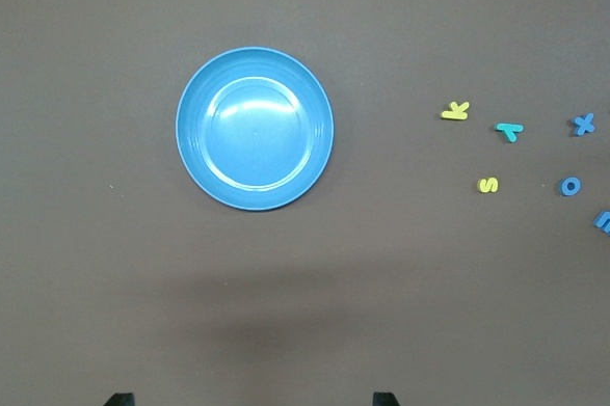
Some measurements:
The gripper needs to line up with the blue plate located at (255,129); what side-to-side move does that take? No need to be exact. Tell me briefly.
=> Best guess: 1 inch left.
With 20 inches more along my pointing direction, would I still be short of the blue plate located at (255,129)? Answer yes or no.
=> no
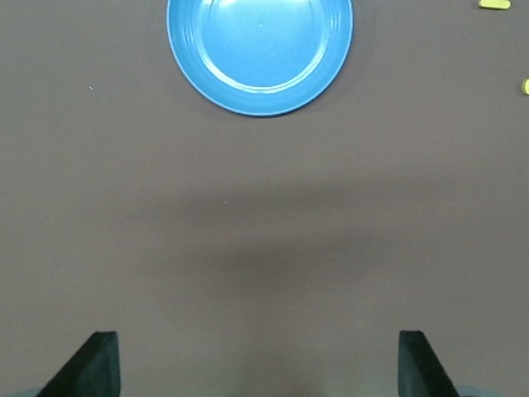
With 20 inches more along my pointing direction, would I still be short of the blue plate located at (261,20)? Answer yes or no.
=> no
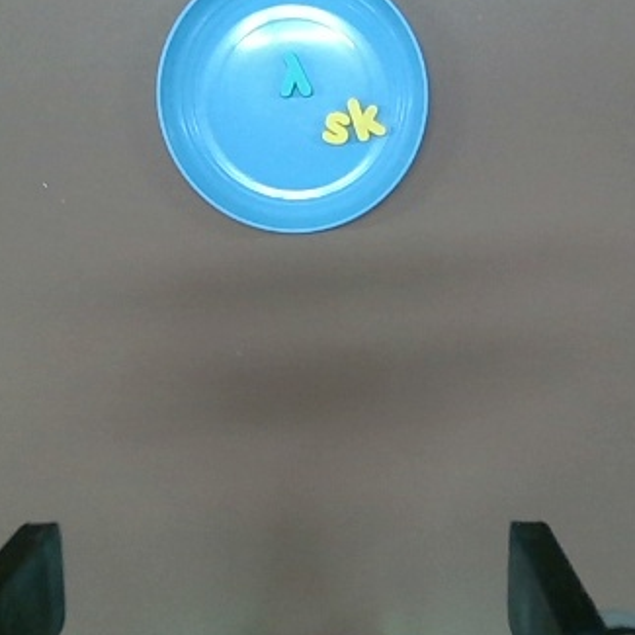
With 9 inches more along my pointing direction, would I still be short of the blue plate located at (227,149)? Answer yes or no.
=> yes
